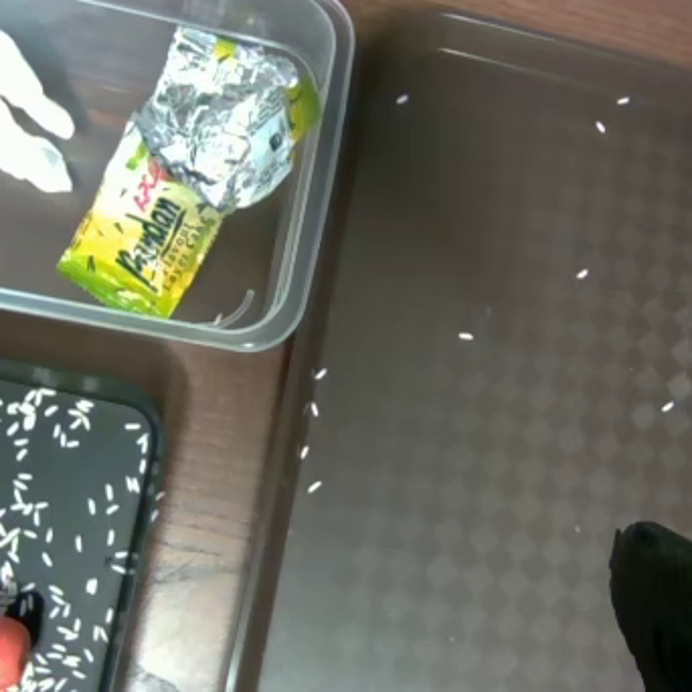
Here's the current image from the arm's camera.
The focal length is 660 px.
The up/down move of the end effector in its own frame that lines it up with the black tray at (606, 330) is 7 cm down.
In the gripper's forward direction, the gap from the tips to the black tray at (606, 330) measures 22 cm.
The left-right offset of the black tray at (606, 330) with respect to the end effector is 15 cm right.
